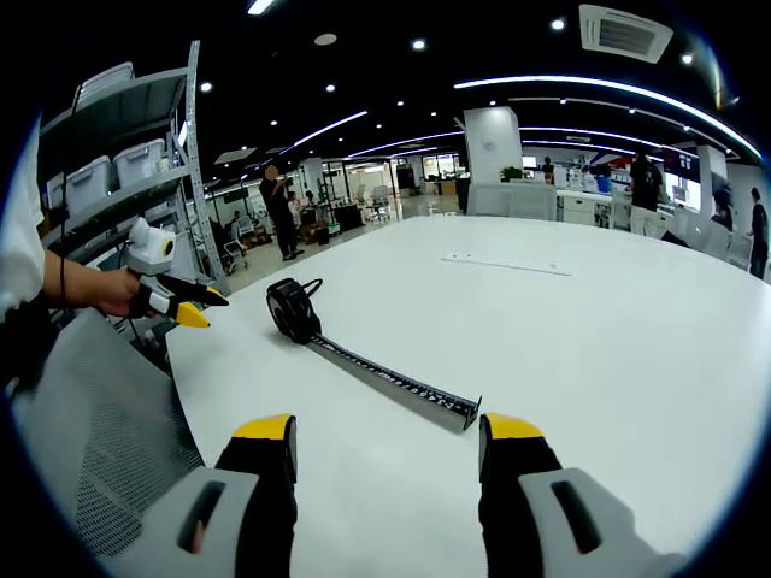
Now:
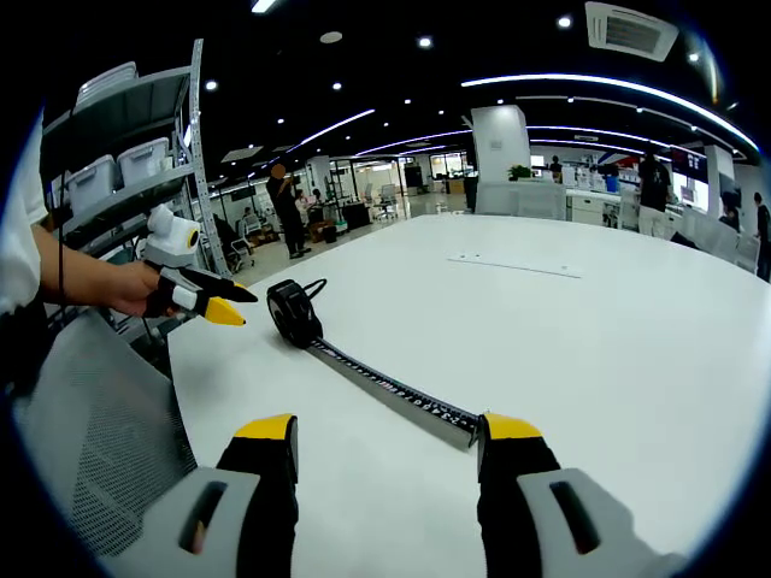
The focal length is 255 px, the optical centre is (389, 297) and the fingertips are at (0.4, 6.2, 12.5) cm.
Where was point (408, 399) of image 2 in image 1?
[406, 387]
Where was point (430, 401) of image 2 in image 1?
[426, 389]
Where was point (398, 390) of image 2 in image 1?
[395, 380]
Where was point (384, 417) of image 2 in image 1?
[383, 405]
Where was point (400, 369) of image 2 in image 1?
[400, 360]
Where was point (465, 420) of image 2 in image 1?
[460, 405]
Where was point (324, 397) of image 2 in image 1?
[324, 393]
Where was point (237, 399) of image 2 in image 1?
[239, 396]
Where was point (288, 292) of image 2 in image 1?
[288, 289]
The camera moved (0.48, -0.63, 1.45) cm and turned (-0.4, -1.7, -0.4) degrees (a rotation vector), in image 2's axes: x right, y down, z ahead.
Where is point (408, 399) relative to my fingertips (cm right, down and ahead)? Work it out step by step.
Same point in image 1: (406, 387)
Lens distortion: small
With the camera's turn undone = (406, 387) rotated by (0.4, 1.7, 0.4) degrees = (413, 385)
Disparity in y = 385 - 399 = -14 px
Pixels from centre = 385 - 297 = 88 px
Depth = (focal length · move down - pixels from centre · move ahead) / disparity = (255 · (-0.63) - 88 · 1.45) / (-14) = (-160.65 - 127.6) / (-14) = -288.25 / (-14) = 20.6 cm
Right of the camera ≈ 1.7 cm
Down from the camera ≈ 8.7 cm
Offset = (right, down, depth) - fingertips = (1.7, 8.7, 20.6) - (0.4, 6.2, 12.5) = (1.3, 2.5, 8.1) cm
Would the fingertips close on that exact spot? no
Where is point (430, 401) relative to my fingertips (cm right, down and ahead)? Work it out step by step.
Same point in image 1: (426, 389)
Lens distortion: too large to triangulate
Depth by eye ≈ 20.7 cm
Right of the camera ≈ 3.6 cm
Down from the camera ≈ 9.0 cm
Offset = (right, down, depth) - fingertips = (3.6, 9.0, 20.7) - (0.4, 6.2, 12.5) = (3.2, 2.8, 8.2) cm
Would the fingertips close on that exact spot? no
